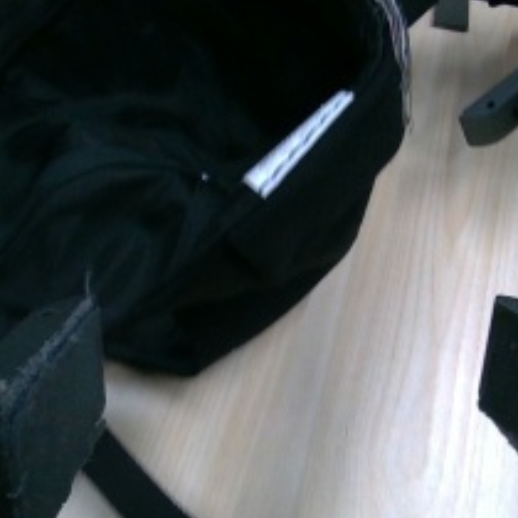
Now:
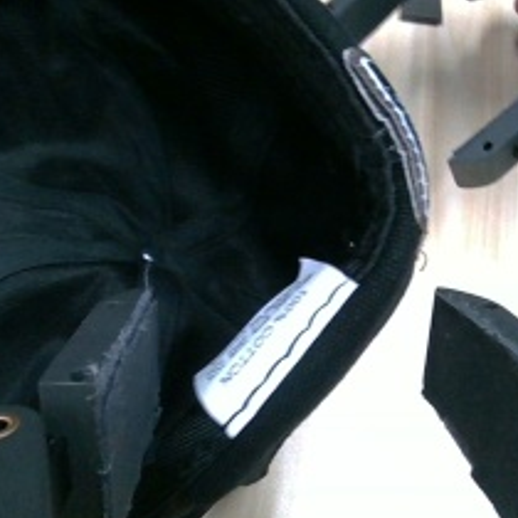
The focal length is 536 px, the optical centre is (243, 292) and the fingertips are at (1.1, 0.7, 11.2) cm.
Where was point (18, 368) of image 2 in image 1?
[94, 243]
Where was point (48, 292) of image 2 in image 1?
[126, 183]
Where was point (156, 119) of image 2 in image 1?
[220, 73]
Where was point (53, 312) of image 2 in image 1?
[125, 201]
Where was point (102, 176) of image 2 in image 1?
[173, 121]
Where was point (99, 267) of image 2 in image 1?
[168, 171]
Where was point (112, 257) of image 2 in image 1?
[178, 168]
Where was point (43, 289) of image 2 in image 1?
[123, 181]
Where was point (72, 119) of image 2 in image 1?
[154, 77]
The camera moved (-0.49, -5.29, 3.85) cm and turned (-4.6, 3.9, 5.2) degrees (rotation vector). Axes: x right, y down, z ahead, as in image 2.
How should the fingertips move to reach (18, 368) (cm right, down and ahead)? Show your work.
Match in image 1: (94, 243)
Lens distortion: small
With the camera's turn undone = (94, 243) rotated by (4.6, -3.9, -5.2) degrees = (46, 214)
Disparity in y = 214 - 368 = -154 px
Pixels from centre = 214 - 292 = -78 px
Depth = (focal length * move down - pixels from centre * move ahead) / disparity = (536 * (-5.29) - (-78) * 3.85) / (-154) = (-2835.44 - (-300.3)) / (-154) = -2535.14 / (-154) = 16.5 cm
Right of the camera = (x - centre x) * depth / focal length = (18 - 243) * 16.5 / 536 = -6.9 cm
Down from the camera = (y - centre y) * depth / focal length = (368 - 292) * 16.5 / 536 = 2.3 cm
From the fingertips = (right, down, depth) - fingertips = (-6.9, 2.3, 16.5) - (1.1, 0.7, 11.2) = (-8.0, 1.6, 5.3) cm
Between the fingers? no
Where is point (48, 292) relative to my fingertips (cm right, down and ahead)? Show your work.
Match in image 1: (126, 183)
Lens distortion: small
With the camera's turn undone = (126, 183) rotated by (4.6, -3.9, -5.2) degrees = (73, 148)
Disparity in y = 148 - 292 = -144 px
Pixels from centre = 148 - 292 = -144 px
Depth = (focal length * move down - pixels from centre * move ahead) / disparity = (536 * (-5.29) - (-144) * 3.85) / (-144) = (-2835.44 - (-554.4)) / (-144) = -2281.04 / (-144) = 15.8 cm
Right of the camera = (x - centre x) * depth / focal length = (48 - 243) * 15.8 / 536 = -5.7 cm
Down from the camera = (y - centre y) * depth / focal length = (292 - 292) * 15.8 / 536 = 0.0 cm
From the fingertips = (right, down, depth) - fingertips = (-5.7, 0.0, 15.8) - (1.1, 0.7, 11.2) = (-6.8, -0.7, 4.6) cm
Between the fingers? no
